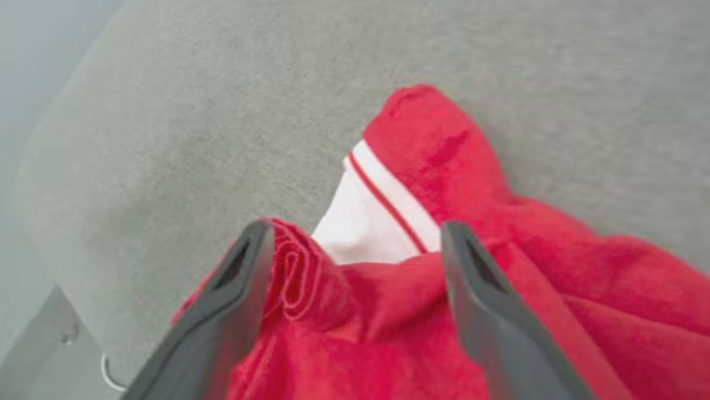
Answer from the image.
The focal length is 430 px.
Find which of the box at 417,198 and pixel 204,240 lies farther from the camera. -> Not in the image.
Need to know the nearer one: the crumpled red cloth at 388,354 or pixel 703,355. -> Pixel 703,355.
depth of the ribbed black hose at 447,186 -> Not found.
